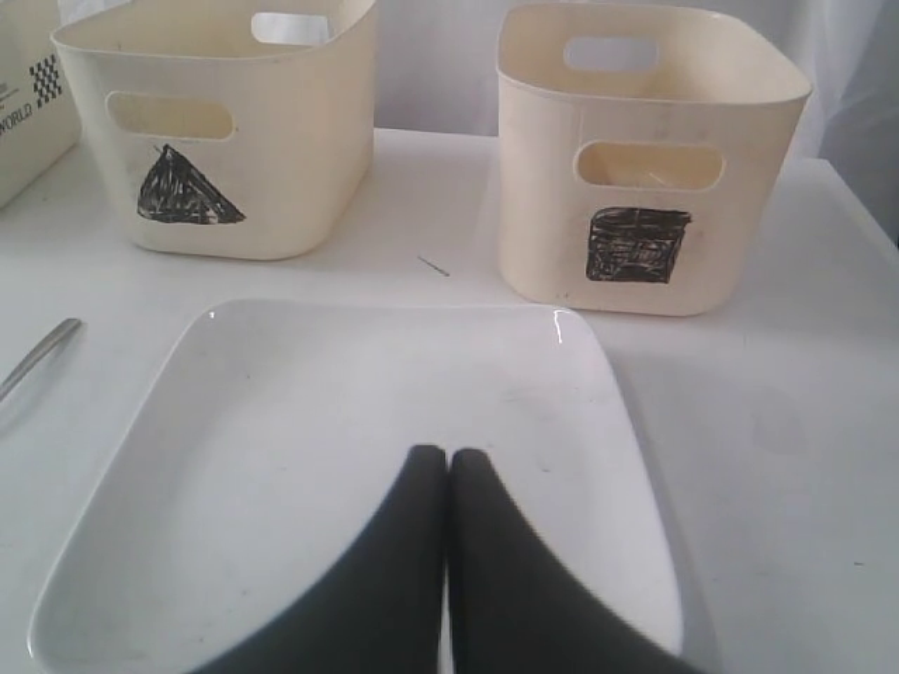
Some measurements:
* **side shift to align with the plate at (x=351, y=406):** 5.1cm left
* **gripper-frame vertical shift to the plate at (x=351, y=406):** 11.9cm down
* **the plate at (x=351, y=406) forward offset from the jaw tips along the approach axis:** 24.8cm
